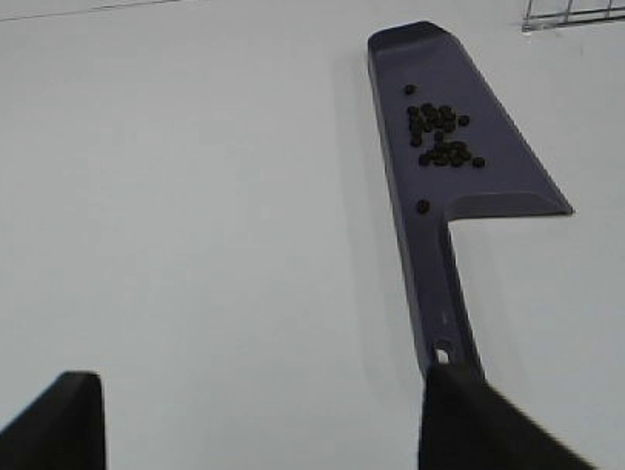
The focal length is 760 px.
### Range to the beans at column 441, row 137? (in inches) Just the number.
21.5

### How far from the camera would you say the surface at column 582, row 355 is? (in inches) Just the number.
16.7

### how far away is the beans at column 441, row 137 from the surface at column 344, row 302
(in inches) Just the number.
6.5

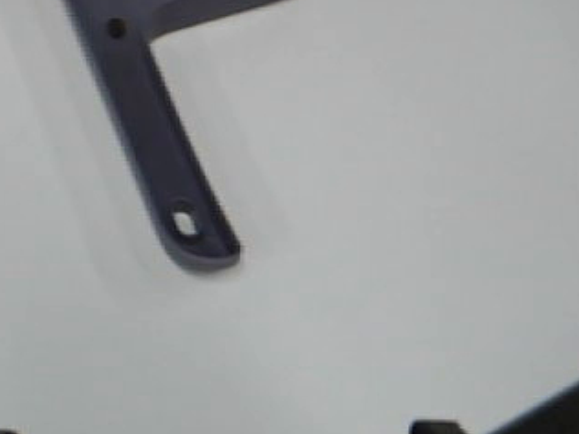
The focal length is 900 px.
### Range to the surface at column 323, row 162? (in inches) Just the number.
16.1

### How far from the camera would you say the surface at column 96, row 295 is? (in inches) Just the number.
14.4

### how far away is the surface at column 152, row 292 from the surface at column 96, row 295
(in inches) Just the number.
0.9

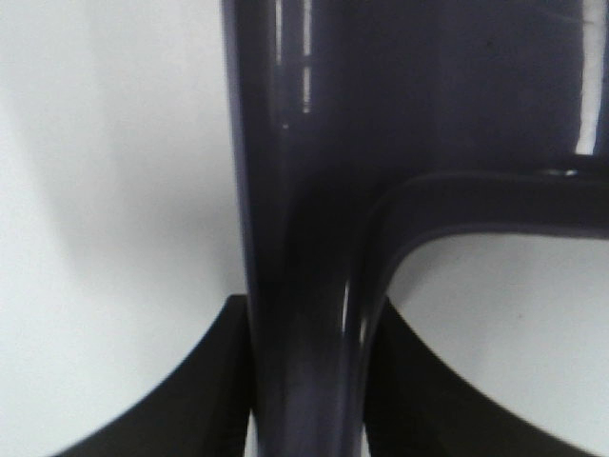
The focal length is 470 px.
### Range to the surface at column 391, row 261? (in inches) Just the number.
4.6

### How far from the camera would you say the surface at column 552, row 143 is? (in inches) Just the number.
4.2

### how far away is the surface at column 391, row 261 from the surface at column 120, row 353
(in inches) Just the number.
3.6

